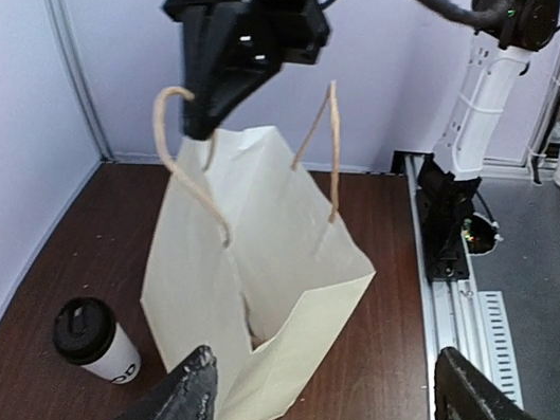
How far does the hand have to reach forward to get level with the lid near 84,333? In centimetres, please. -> 15.0
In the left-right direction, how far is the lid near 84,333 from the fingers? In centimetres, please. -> 26.9 to the left
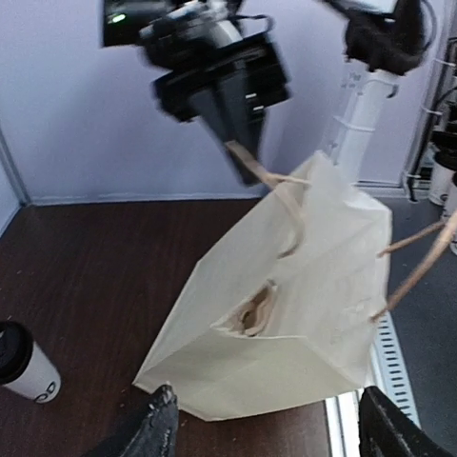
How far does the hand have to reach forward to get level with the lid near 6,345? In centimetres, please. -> 14.3
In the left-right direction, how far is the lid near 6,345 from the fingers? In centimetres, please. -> 32.0 to the left
